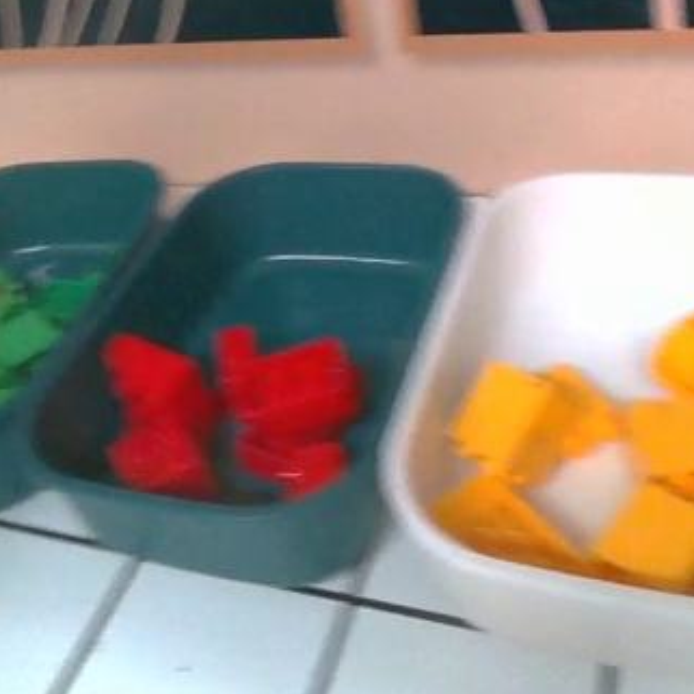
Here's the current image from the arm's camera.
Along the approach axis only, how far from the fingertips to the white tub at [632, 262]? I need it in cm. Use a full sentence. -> To be level with the white tub at [632, 262], the gripper must still advance 34 cm.
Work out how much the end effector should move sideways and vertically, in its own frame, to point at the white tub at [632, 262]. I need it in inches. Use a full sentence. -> To line the gripper up with the white tub at [632, 262] in its own frame, it should move 6 in right and 5 in down.
